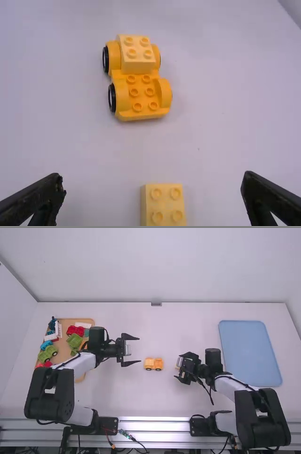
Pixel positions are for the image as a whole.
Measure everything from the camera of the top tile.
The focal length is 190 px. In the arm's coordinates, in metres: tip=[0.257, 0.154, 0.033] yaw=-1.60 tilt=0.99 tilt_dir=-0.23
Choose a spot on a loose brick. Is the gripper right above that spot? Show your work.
Loose brick: pixel (163, 205)
Spot straight below the gripper: (127, 196)
Error right in the picture ≈ 0.025 m
Error up in the picture ≈ -0.007 m
Picture right, in the arm's axes = (cos(yaw), sin(yaw)) = (cos(-1.60), sin(-1.60)) = (-0.029, -1.000)
Picture up, in the arm's axes = (-sin(yaw), cos(yaw)) = (1.000, -0.029)
Move = error right * picture right + error up * picture up = 0.025 * (-0.029, -1.000) + (-0.007) * (1.000, -0.029) = (-0.008, -0.025) m
Target = tip + move = (0.257, 0.154) + (-0.008, -0.025) = (0.249, 0.129) m
Distance to move = sqrt((-0.008)^2 + (-0.025)^2) = 0.026 m
Lined up (within 0.02 m)? 0.026 >= 0.02, so no
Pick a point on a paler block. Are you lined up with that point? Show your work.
Paler block: pixel (139, 63)
Spot straight below the gripper: (127, 196)
Error right in the picture ≈ -0.002 m
Error up in the picture ≈ 0.113 m
Picture right, in the arm's axes = (cos(yaw), sin(yaw)) = (cos(-1.60), sin(-1.60)) = (-0.029, -1.000)
Picture up, in the arm's axes = (-sin(yaw), cos(yaw)) = (1.000, -0.029)
Move = error right * picture right + error up * picture up = -0.002 * (-0.029, -1.000) + 0.113 * (1.000, -0.029) = (0.113, -0.001) m
Target = tip + move = (0.257, 0.154) + (0.113, -0.001) = (0.370, 0.153) m
Distance to move = sqrt(0.113^2 + (-0.001)^2) = 0.113 m
Lined up (within 0.02 m)? 0.113 >= 0.02, so no
